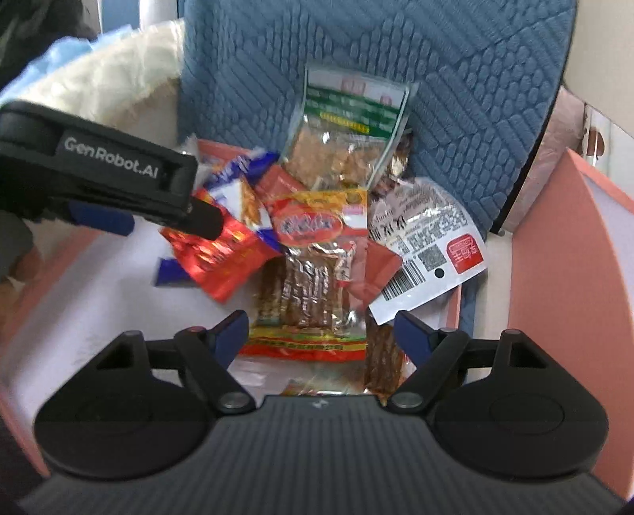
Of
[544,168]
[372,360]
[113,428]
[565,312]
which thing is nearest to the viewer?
[113,428]

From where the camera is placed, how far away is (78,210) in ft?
0.365

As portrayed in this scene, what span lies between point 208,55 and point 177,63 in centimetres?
4.3

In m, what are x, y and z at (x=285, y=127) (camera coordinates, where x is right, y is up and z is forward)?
(-0.034, 0.113, 0.266)

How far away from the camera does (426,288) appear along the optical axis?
19.1 cm

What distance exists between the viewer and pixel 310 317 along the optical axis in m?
0.193

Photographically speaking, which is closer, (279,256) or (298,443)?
(298,443)

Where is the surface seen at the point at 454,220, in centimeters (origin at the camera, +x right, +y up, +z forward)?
(10.0, 1.9, 20.9)

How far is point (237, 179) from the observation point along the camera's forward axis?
0.789ft

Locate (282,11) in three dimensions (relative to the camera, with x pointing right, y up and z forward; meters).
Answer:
(-0.034, 0.201, 0.193)

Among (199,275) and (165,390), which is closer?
(165,390)

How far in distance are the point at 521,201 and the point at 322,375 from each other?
23.5 cm

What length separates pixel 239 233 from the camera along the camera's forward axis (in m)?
0.197

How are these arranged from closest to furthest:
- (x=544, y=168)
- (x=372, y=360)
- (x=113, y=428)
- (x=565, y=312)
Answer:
(x=113, y=428) → (x=565, y=312) → (x=372, y=360) → (x=544, y=168)

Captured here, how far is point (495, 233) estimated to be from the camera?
260 mm

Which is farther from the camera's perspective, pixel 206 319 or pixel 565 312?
pixel 206 319

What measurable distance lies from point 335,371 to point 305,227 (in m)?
0.109

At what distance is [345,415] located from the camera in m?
0.052

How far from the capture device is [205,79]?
0.255m

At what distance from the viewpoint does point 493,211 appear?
225 millimetres

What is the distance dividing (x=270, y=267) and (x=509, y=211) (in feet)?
0.733

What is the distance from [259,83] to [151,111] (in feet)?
0.372

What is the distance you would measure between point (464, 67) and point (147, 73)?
0.948 feet
